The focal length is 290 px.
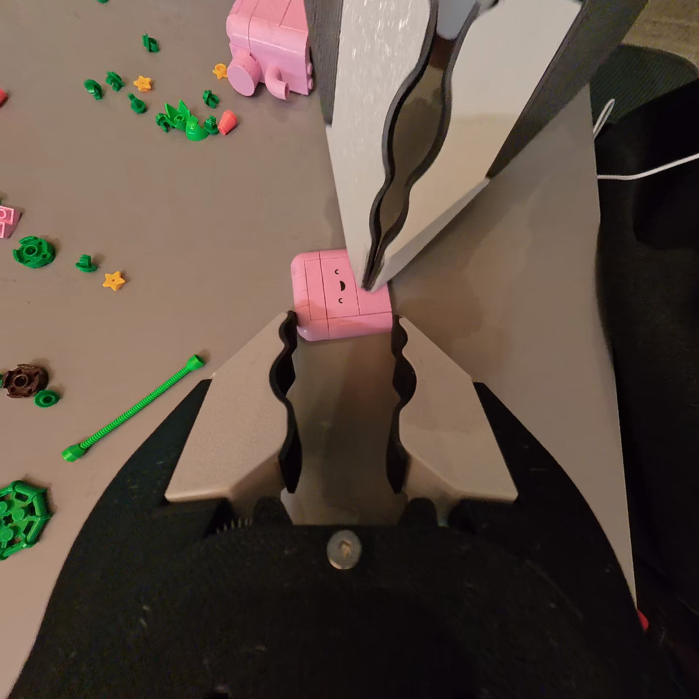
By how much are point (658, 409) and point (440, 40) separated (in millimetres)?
190

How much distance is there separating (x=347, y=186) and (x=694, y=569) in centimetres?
21.8

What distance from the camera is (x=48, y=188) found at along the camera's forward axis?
161 millimetres

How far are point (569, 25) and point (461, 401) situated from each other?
0.338 feet

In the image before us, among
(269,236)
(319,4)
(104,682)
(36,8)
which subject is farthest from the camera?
(36,8)

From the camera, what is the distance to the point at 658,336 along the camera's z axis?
0.141 m

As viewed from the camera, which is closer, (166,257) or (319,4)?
(319,4)

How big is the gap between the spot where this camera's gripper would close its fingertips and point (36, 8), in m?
0.285

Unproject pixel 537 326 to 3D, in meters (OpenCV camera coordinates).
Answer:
(0.102, -0.012, 0.159)

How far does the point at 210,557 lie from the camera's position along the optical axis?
1.93 inches

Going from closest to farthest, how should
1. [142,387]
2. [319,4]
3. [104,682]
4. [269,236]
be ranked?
[104,682] → [319,4] → [142,387] → [269,236]

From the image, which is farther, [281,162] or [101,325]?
[281,162]

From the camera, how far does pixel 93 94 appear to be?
17.1cm

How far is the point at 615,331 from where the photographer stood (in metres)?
0.155

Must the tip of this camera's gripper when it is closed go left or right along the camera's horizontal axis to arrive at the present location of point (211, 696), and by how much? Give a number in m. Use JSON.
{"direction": "left", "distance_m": 0.017}

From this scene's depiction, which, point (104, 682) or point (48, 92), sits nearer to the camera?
point (104, 682)

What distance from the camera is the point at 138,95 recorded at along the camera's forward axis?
0.579 ft

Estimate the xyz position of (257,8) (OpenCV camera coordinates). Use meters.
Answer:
(-0.050, -0.185, 0.159)

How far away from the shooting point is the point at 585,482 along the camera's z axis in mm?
142

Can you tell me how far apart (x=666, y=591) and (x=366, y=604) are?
0.648ft

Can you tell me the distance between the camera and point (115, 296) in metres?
0.150

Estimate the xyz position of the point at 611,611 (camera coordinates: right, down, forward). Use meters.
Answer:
(0.042, 0.042, 0.047)

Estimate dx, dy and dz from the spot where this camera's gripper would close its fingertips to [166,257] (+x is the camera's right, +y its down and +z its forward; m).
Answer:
(-0.097, -0.035, 0.003)

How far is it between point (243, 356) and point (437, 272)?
11.4cm

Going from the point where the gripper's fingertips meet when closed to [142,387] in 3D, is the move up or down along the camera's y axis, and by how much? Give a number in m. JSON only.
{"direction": "down", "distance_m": 0.033}

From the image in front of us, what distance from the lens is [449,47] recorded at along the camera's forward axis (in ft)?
0.404

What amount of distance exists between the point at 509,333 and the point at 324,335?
0.099m
